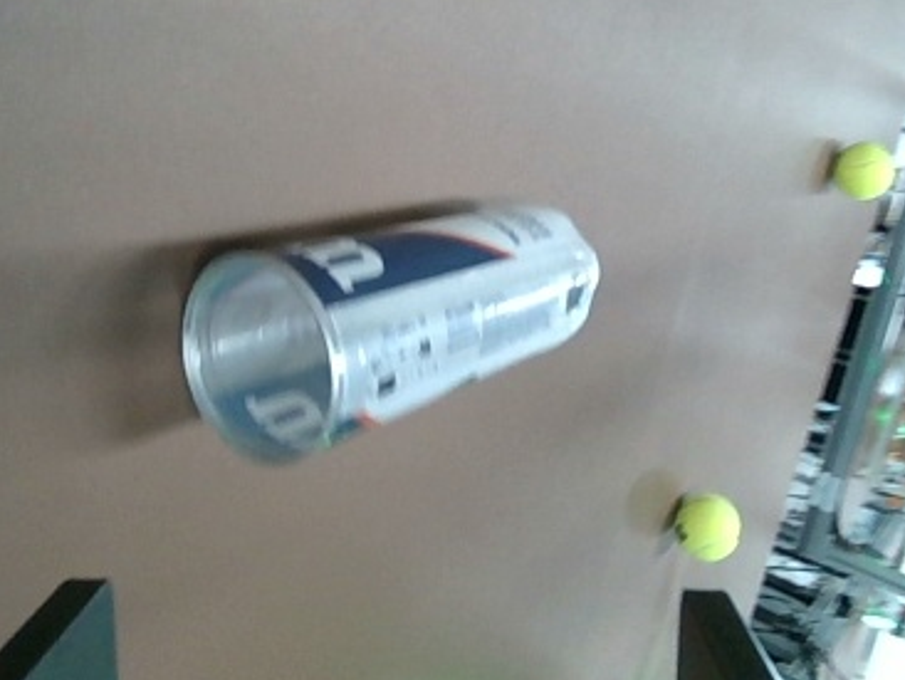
Q1. The can @ column 315, row 342 closer than 41 cm to the fingertips? Write 1 for yes and 0 for no.
A1. 1

